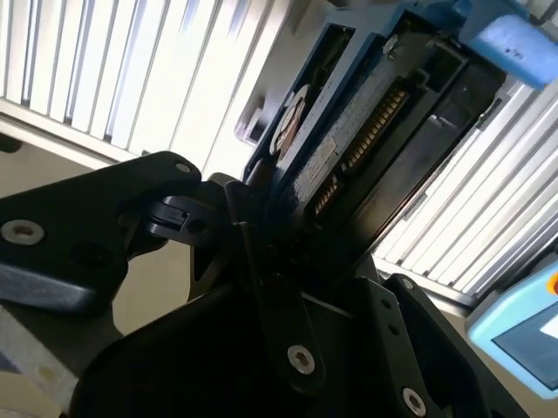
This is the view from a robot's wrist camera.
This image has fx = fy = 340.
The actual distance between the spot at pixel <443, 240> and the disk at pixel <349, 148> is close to 36 centimetres.
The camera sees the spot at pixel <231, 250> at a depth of 9 centimetres.
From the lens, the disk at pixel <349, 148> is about 9 centimetres away.
